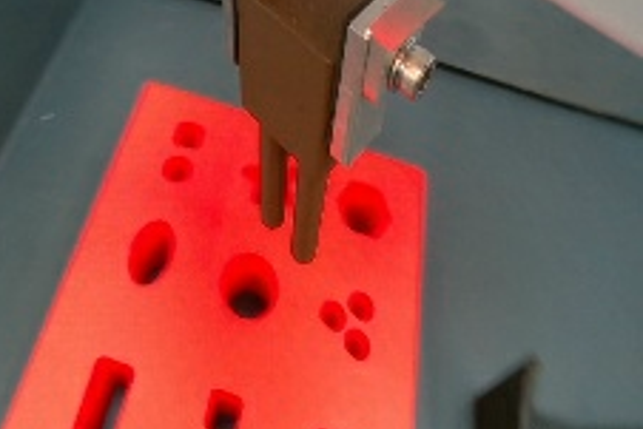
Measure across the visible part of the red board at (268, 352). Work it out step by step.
Actual size ≈ 22.8 cm
Edge pixels: (62, 284), (413, 400)
Apparent size = √((413 − 62)² + (400 − 284)²) = 370 px
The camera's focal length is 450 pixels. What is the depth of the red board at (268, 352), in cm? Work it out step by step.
Depth = focal length × actual size / apparent size = 450 × 22.8 / 370 = 27.7 cm
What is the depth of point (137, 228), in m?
0.307
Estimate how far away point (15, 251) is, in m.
0.346
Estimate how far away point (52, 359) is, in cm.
26.6
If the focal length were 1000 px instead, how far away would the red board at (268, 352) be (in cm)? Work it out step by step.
Depth = focal length × actual size / apparent size = 1000 × 22.8 / 370 = 61.6 cm
